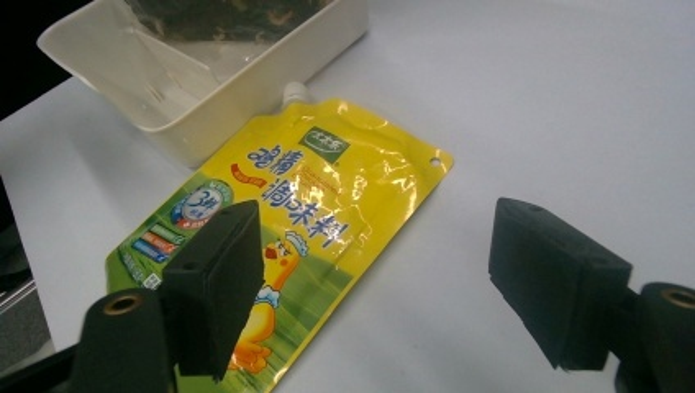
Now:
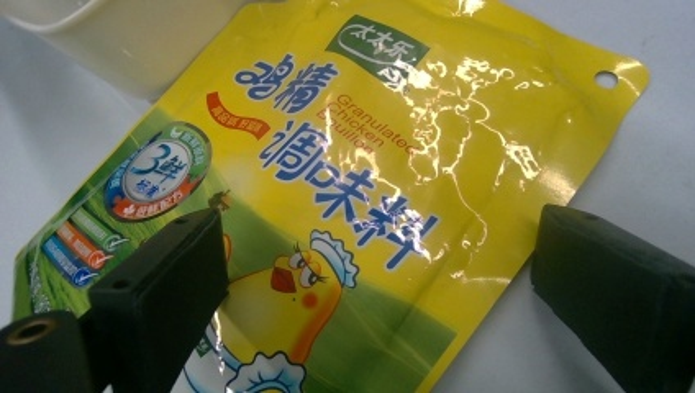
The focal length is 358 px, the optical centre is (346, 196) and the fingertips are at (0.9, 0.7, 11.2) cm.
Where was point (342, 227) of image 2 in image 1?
[301, 229]
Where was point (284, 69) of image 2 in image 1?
[275, 152]
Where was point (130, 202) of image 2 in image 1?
[186, 220]
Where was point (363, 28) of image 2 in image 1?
[317, 133]
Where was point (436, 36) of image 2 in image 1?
[354, 139]
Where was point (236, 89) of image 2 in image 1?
[248, 162]
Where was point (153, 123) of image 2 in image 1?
[197, 180]
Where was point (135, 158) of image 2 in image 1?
[188, 198]
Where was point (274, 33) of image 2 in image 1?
[270, 132]
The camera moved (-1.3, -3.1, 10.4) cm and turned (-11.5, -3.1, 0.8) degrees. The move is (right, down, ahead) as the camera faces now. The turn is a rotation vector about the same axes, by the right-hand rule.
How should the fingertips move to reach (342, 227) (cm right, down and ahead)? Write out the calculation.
In image 1: (301, 229)
Lens distortion: small
With the camera's turn undone = (301, 229) rotated by (11.5, 3.1, -0.8) degrees = (321, 157)
Shift in y = 157 − 227 = -70 px
Pixels from centre = 157 − 196 = -39 px
Depth = (focal length × move down − pixels from centre × move ahead) ÷ shift = (358 × (-3.1) − (-39) × 10.4) ÷ (-70) = (-1109.8 − (-405.6)) ÷ (-70) = -704.2 ÷ (-70) = 10.1 cm
Right of the camera = (x − centre x) × depth ÷ focal length = (342 − 346) × 10.1 ÷ 358 = -0.1 cm
Down from the camera = (y − centre y) × depth ÷ focal length = (227 − 196) × 10.1 ÷ 358 = 0.9 cm
From the fingertips = (right, down, depth) − fingertips = (-0.1, 0.9, 10.1) − (0.9, 0.7, 11.2) = (-1.0, 0.2, -1.1) cm
Between the fingers? yes
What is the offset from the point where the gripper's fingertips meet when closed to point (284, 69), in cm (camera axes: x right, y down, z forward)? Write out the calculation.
In image 1: (275, 152)
Lens distortion: small
With the camera's turn undone = (275, 152) rotated by (11.5, 3.1, -0.8) degrees = (291, 78)
Shift in y = 78 − 69 = 9 px, too small to triangulate
Depth by eye ≈ 13.1 cm
Right of the camera = (x − centre x) × depth ÷ focal length = (284 − 346) × 13.1 ÷ 358 = -2.3 cm
Down from the camera = (y − centre y) × depth ÷ focal length = (69 − 196) × 13.1 ÷ 358 = -4.6 cm
From the fingertips = (right, down, depth) − fingertips = (-2.3, -4.6, 13.1) − (0.9, 0.7, 11.2) = (-3.2, -5.3, 1.9) cm
Between the fingers? no
